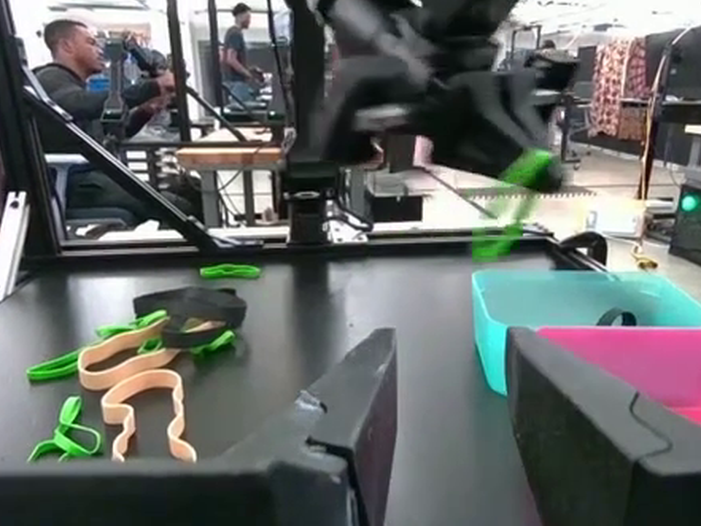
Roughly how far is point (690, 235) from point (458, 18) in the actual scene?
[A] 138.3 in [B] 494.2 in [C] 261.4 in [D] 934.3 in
A
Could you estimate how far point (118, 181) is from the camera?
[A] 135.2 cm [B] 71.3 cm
B
